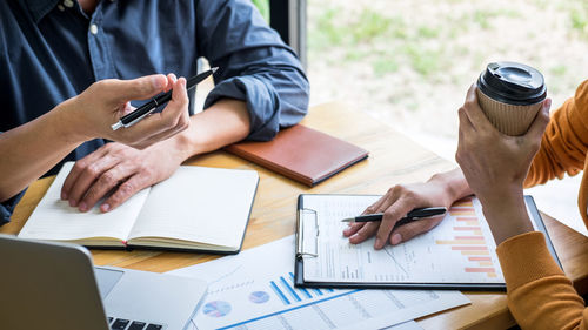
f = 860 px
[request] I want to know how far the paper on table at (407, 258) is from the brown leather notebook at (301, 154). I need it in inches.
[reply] 9.8 in
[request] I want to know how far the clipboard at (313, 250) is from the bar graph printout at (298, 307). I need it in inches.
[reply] 3.5 in
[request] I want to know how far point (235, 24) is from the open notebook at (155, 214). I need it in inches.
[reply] 14.8 in
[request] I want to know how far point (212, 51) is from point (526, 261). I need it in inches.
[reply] 23.7 in
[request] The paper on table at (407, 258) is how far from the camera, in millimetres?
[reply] 931 mm
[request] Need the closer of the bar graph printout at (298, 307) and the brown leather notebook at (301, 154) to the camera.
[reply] the bar graph printout
